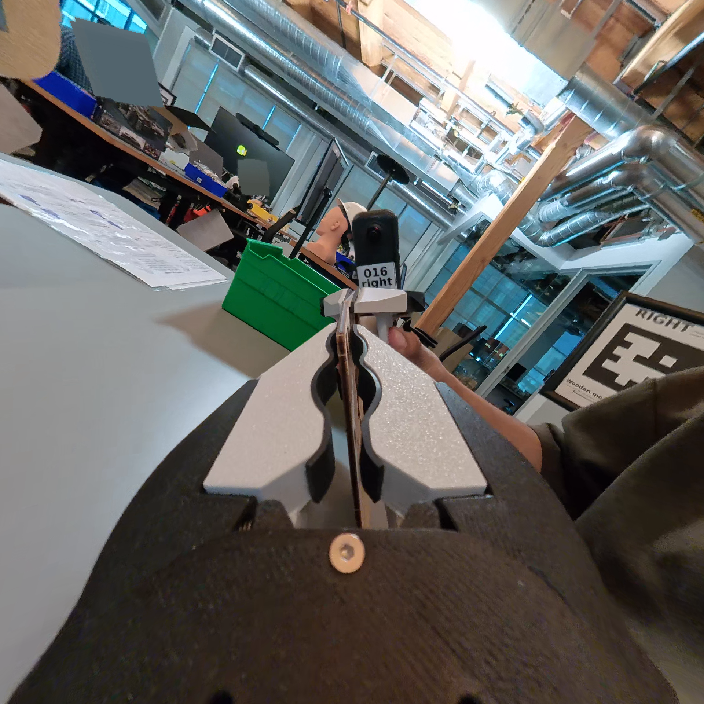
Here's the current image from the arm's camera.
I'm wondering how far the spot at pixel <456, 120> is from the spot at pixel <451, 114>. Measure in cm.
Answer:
Approximately 15.4 centimetres
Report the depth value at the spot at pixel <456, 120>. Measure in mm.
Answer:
Approximately 3718 millimetres
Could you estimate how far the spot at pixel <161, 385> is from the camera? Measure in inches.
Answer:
Approximately 8.6 inches
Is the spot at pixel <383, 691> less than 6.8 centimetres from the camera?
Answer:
Yes
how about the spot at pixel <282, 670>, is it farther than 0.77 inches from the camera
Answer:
Yes
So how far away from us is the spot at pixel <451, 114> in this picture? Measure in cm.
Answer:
Approximately 379.6 centimetres
